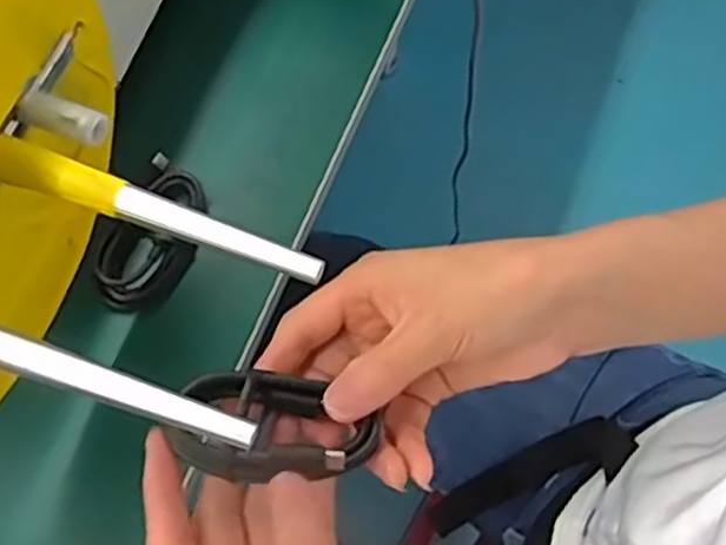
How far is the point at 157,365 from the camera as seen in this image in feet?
1.456

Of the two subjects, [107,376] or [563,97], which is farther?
[563,97]

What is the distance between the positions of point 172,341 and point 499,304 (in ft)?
0.670

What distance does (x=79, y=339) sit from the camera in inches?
16.82

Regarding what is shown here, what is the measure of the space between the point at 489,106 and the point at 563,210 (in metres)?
0.305

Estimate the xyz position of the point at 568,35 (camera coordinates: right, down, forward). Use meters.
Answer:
(0.422, -0.485, 1.676)

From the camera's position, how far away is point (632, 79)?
1713 mm

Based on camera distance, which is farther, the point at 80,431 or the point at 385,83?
the point at 385,83

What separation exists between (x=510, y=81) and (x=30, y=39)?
5.083 ft

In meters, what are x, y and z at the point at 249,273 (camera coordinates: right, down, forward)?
(-0.062, 0.000, 0.451)

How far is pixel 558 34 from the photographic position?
1674 mm

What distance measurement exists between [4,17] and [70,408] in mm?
223

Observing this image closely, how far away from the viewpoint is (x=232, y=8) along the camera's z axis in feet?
1.607

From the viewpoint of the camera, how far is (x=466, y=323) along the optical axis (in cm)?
31.4

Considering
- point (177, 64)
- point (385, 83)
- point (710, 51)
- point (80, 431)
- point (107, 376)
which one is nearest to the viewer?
point (107, 376)

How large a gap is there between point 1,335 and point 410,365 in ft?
0.460

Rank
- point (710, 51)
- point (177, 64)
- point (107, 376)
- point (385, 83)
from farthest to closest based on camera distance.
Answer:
point (710, 51) → point (385, 83) → point (177, 64) → point (107, 376)

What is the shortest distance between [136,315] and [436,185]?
1.071 metres

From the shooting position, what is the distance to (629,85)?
1726 millimetres

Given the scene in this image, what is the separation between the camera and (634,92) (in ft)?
5.712

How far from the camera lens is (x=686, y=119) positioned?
178.3cm

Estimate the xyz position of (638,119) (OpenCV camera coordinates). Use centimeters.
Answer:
(59.9, -33.2, 178.2)

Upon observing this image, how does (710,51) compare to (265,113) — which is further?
(710,51)
